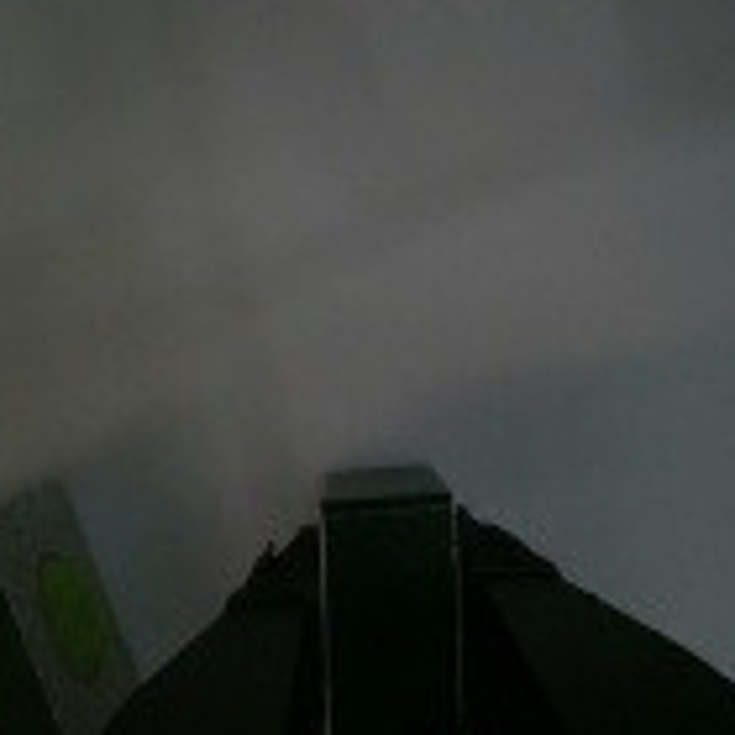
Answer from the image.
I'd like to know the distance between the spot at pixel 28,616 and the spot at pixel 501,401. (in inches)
about 3.4 inches
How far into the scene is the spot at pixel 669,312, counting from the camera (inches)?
about 6.1 inches
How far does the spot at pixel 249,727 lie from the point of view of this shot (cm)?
about 8.3 centimetres
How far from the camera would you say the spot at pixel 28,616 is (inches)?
about 5.0 inches
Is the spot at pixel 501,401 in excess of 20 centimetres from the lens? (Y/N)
N
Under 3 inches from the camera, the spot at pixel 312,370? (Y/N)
N
